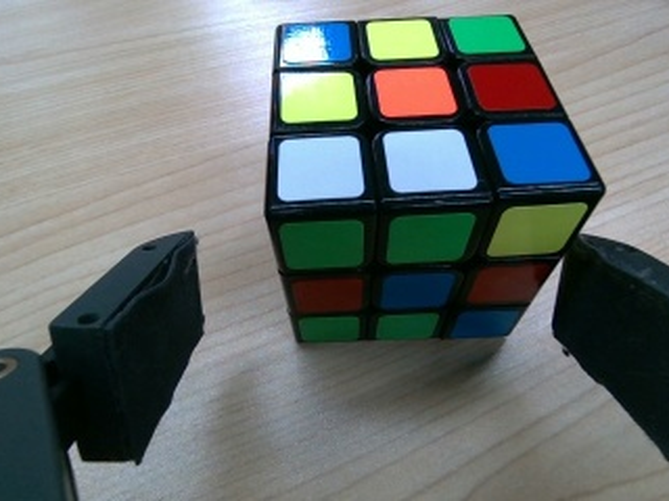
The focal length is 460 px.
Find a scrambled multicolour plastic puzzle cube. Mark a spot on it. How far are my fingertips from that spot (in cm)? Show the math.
Where the fingertips would meet: pixel (372, 258), depth ≈ 11.2 cm
Scrambled multicolour plastic puzzle cube: pixel (435, 193), depth ≈ 6.6 cm
Forward = object depth - fingertip depth = 6.6 - 11.2 = -4.6 cm
Right of the fingertips ≈ 0.5 cm
Down from the fingertips ≈ -1.0 cm
Distance = √(forward² + right² + down²) = √((-4.6)² + 0.5² + (-1.0)²) = 4.7 cm
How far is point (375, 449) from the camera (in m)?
0.106
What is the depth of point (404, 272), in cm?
8.0
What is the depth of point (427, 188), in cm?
6.6
